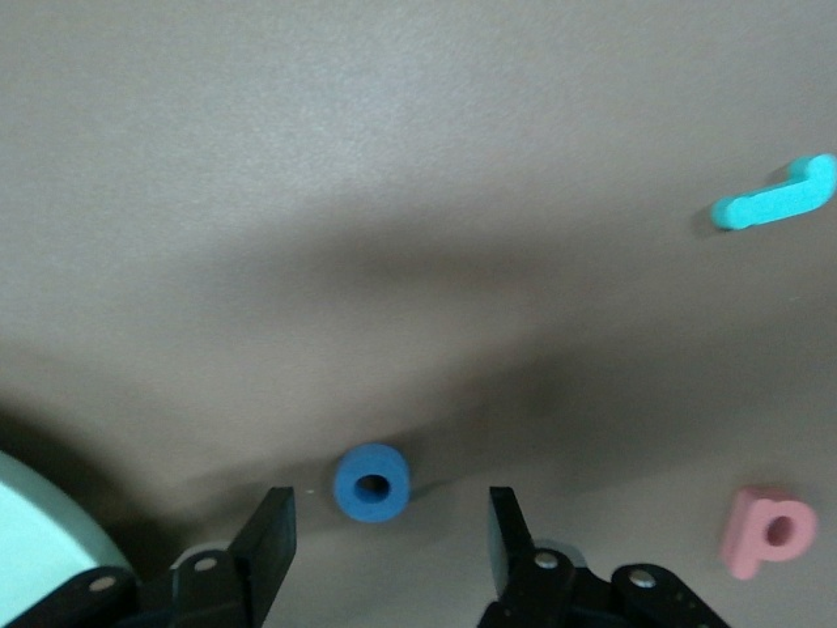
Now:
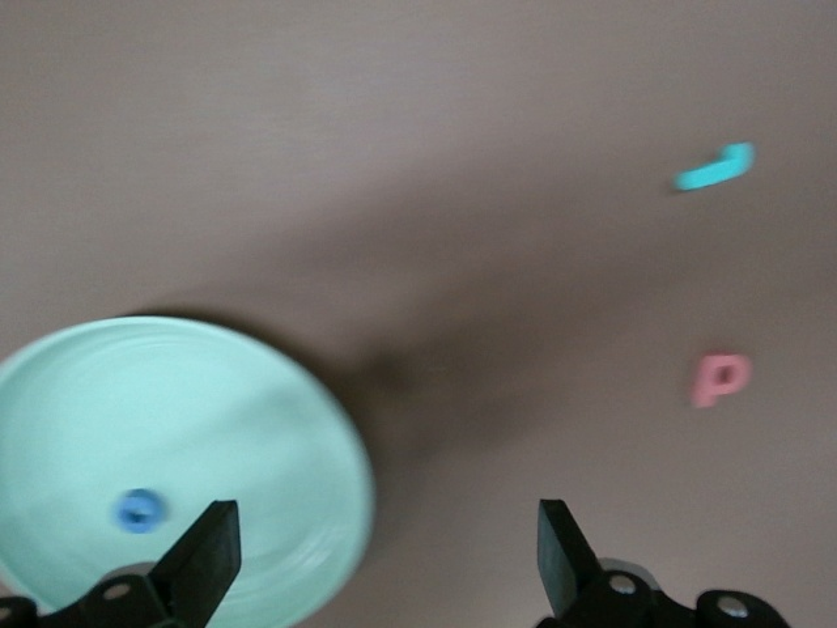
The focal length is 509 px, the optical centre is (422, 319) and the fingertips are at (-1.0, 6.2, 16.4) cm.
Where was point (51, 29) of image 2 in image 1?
out of view
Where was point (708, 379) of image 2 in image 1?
[752, 534]
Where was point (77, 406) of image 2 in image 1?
out of view
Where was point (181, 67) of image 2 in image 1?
out of view
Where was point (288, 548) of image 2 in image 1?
out of view
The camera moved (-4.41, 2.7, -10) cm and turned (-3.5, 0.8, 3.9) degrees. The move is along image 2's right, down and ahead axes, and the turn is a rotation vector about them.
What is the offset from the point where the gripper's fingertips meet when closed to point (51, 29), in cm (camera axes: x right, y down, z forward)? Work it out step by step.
In image 1: out of view, so can't triangulate
Depth by eye ≈ 21.3 cm
Right of the camera ≈ -15.7 cm
Down from the camera ≈ -12.3 cm
From the fingertips = (right, down, depth) - fingertips = (-15.7, -12.3, 21.3) - (-1.0, 6.2, 16.4) = (-14.7, -18.5, 4.9) cm
Between the fingers? no
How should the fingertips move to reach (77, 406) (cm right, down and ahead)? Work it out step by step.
In image 1: out of view, so can't triangulate
Depth by eye ≈ 25.2 cm
Right of the camera ≈ -17.3 cm
Down from the camera ≈ 4.3 cm
From the fingertips = (right, down, depth) - fingertips = (-17.3, 4.3, 25.2) - (-1.0, 6.2, 16.4) = (-16.3, -1.9, 8.8) cm
Between the fingers? no
